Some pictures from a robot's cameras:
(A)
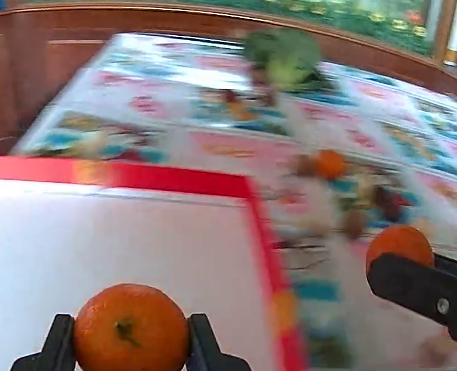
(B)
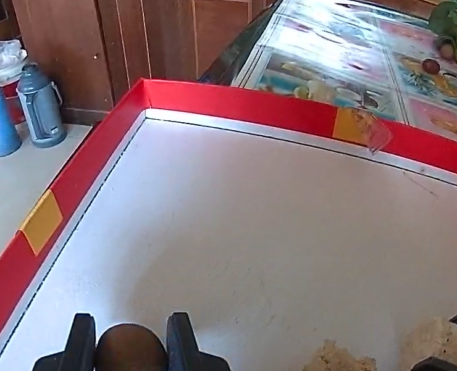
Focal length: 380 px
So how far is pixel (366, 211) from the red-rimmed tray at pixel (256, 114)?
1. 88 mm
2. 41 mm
1
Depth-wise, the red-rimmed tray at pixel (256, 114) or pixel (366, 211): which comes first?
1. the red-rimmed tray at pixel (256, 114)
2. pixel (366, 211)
2
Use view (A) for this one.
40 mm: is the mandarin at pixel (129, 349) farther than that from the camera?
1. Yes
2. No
1
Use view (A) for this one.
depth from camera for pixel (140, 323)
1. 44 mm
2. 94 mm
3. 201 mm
2
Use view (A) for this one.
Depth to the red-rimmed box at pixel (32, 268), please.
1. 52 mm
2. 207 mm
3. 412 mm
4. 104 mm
2
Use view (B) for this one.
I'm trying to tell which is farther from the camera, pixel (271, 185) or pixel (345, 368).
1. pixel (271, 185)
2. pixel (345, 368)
1
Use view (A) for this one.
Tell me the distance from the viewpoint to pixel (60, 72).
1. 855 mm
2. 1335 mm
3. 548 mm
2
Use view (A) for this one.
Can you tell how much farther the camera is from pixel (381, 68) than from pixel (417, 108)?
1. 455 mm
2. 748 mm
2
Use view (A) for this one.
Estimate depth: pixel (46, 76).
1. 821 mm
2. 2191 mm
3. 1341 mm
3
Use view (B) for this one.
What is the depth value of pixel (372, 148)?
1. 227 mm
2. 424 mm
1
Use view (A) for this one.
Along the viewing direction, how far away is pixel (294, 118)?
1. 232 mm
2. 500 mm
2
